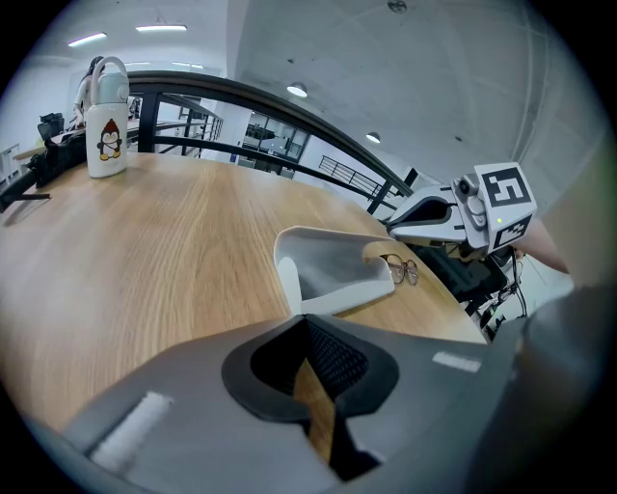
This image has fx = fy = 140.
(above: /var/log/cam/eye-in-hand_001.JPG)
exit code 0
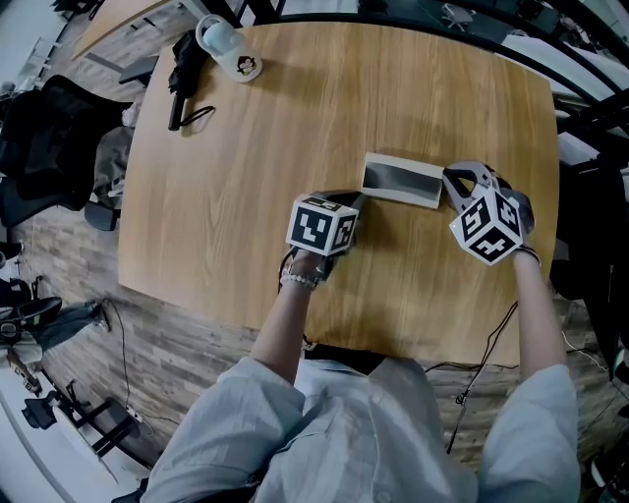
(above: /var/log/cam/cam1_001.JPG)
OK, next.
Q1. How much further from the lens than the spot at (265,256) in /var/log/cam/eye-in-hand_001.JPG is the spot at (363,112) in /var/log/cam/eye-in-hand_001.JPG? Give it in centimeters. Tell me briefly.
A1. Estimated 348.6 cm.

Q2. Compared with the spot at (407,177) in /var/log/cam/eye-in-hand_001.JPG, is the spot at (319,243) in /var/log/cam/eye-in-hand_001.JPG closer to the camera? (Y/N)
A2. Y.

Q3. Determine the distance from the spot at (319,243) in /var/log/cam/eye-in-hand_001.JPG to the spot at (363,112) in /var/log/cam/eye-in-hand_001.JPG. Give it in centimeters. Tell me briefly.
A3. Just about 586.2 cm.

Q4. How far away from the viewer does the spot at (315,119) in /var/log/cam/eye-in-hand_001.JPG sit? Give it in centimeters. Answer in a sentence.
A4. The camera is 49.8 cm from the spot at (315,119) in /var/log/cam/eye-in-hand_001.JPG.

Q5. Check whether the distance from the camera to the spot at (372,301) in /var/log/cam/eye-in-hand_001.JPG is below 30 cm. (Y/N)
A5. Y.

